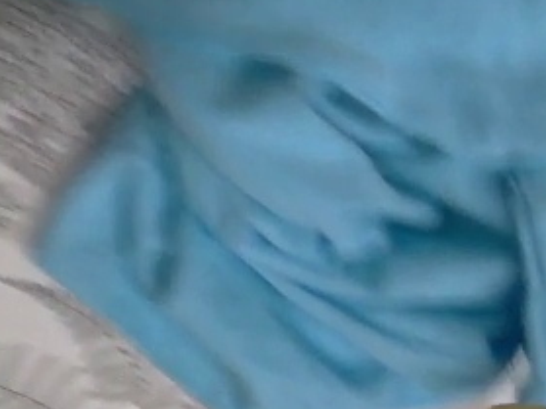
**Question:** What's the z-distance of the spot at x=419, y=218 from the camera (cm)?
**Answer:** 22.0 cm

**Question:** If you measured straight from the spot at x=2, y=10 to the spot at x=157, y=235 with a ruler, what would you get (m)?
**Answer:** 0.078 m

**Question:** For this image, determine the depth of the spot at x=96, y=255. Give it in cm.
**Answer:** 21.6 cm

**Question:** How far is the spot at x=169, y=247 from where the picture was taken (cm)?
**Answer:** 21.4 cm

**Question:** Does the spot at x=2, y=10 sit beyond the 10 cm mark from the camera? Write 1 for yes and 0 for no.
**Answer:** 1

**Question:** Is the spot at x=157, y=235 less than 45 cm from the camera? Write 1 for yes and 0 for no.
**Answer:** 1

